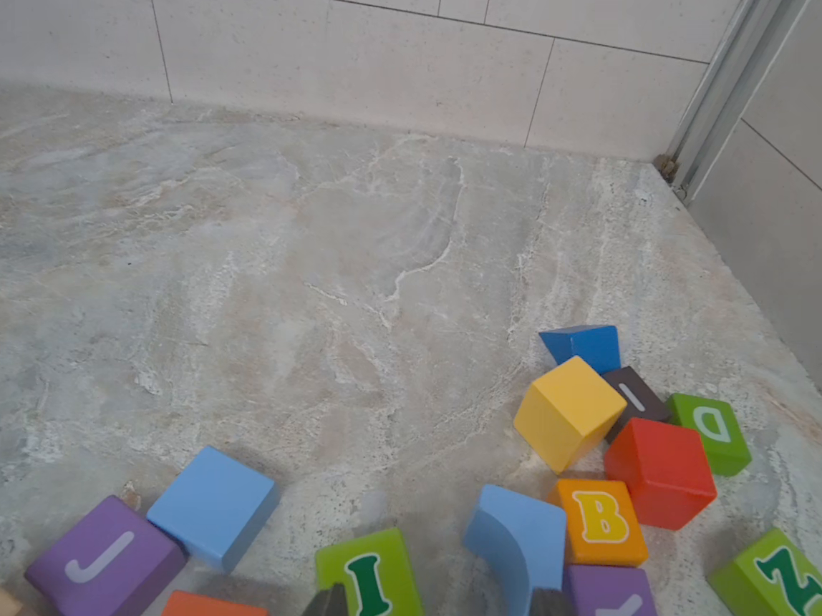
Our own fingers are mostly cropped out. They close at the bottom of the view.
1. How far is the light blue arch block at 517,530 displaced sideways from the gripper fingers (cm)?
Right: 2.6 centimetres.
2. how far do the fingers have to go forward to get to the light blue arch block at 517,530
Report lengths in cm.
5.2 centimetres.
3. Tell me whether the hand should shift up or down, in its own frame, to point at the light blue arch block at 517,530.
Down.
